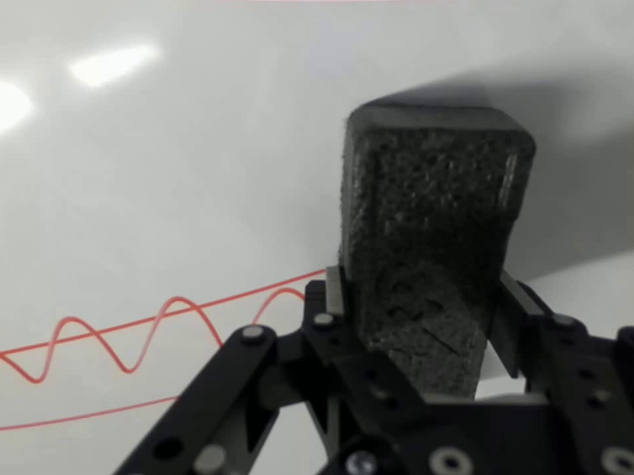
the black whiteboard eraser at [429, 218] distance from viewpoint: 13 centimetres
spatial distance the red squiggle at [69, 320] to the black whiteboard eraser at [429, 218]: 16 centimetres
distance from camera to the red squiggle at [69, 320]: 19 centimetres
the surface at [266, 101] range from camera: 15 centimetres
the surface at [365, 92] camera range: 15 centimetres
camera range to the surface at [498, 315]: 15 centimetres
farthest of the surface at [3, 115] and the surface at [190, 318]: the surface at [190, 318]
